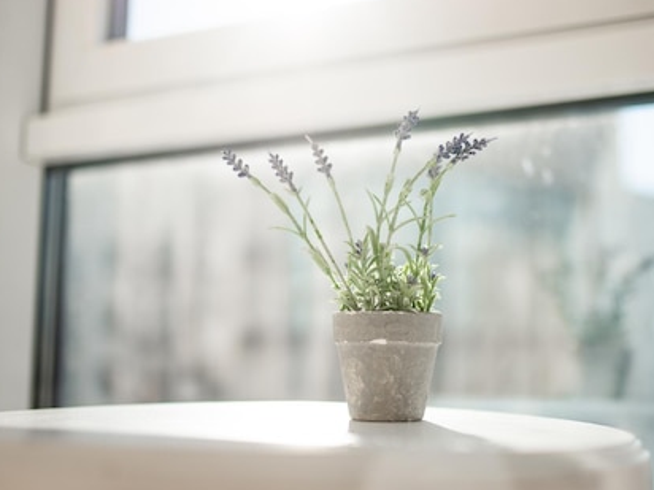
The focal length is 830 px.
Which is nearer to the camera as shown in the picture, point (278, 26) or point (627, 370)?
point (627, 370)

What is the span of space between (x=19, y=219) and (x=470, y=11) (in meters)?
0.92

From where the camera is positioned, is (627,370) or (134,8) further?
(134,8)

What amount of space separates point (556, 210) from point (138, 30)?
89 centimetres

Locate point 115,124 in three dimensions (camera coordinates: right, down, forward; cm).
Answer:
(-38, -21, 151)

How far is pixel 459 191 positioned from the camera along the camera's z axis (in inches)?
51.9

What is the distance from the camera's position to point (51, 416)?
0.80m

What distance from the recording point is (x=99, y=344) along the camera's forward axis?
162 centimetres

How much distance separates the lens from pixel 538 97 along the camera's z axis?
1.18 meters

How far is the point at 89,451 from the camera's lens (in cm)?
49

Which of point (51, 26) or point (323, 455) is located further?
point (51, 26)

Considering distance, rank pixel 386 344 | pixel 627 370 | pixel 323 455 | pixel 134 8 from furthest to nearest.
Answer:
pixel 134 8 > pixel 627 370 > pixel 386 344 > pixel 323 455

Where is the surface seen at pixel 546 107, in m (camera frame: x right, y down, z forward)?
(0.33, -0.21, 1.23)

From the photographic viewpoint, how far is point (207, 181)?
1542 mm

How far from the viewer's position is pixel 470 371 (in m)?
1.28

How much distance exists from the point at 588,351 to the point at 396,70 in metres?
0.51

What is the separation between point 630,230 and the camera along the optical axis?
46.3 inches

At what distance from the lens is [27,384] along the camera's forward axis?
5.29 ft

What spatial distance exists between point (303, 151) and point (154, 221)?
34cm

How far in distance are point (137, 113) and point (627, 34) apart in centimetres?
83

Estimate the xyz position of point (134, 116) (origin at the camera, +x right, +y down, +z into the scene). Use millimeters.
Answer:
(-338, -226, 1490)

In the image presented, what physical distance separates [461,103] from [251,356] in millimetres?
573

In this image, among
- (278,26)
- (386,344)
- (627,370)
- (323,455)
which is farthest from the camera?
(278,26)
